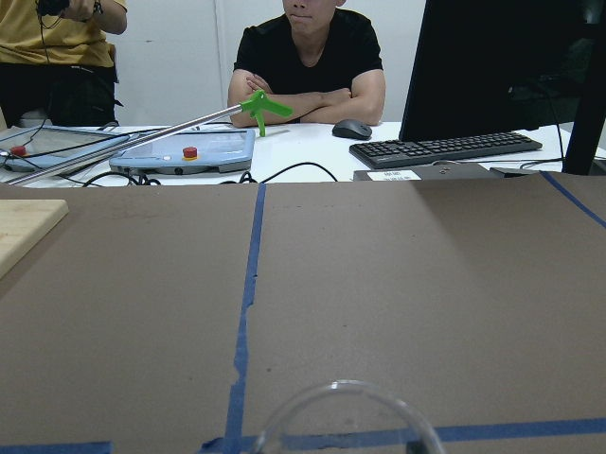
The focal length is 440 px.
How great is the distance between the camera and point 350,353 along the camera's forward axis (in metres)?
0.326

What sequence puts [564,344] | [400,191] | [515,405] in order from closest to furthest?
1. [515,405]
2. [564,344]
3. [400,191]

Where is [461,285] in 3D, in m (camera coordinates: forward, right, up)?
(0.402, 0.145, -0.055)

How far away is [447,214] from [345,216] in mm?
124

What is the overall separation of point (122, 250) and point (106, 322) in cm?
11.5

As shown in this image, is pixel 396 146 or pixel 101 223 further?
pixel 396 146

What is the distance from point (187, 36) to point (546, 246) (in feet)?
7.272

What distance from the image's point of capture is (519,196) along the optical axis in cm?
57.1

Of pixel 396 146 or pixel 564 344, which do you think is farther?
pixel 396 146

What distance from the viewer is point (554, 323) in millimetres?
356

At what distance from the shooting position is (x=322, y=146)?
3.542 ft

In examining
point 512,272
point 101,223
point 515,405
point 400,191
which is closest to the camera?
point 515,405

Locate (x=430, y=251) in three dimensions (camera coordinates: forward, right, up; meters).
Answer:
(0.454, 0.131, -0.027)

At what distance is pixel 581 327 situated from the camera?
0.350m

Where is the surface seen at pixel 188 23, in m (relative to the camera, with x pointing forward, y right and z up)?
(2.219, -0.584, 1.028)

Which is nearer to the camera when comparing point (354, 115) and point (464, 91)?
point (464, 91)

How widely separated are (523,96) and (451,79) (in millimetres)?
150

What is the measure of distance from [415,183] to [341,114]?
67.3 centimetres

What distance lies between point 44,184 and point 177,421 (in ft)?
2.491

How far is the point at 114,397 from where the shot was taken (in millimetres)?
291

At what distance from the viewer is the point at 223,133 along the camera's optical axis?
1062mm

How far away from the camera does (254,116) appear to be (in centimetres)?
111.0

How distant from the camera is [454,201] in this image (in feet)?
1.827
